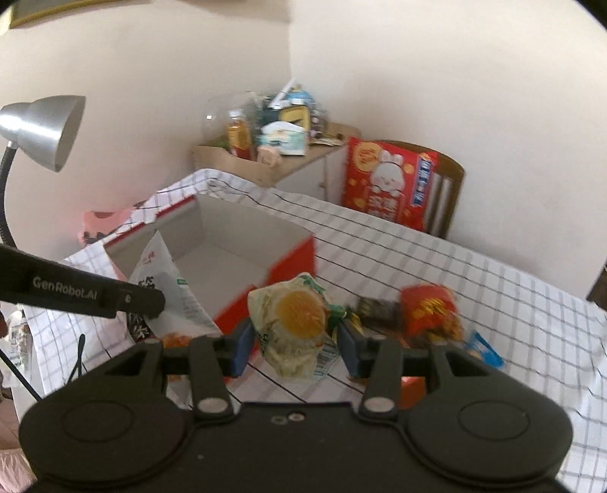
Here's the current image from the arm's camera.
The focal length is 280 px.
The blue packet at [484, 348] sits 11.5 inches from the camera.
The real-world distance between the dark packet at [379, 309] and the red rabbit cushion at [390, 186] is approximately 29.7 inches.
Measured point to point, the blue packet at [484, 348] and the red box at [288, 258] are 11.1 inches apart.
The z-distance from the camera to the red bag at [430, 307] is 12.8 inches.
Looking through the camera, the dark packet at [379, 309] is about 14.5 inches away.
In this image, the depth of the red box at [288, 258] is roughly 13.7 inches.
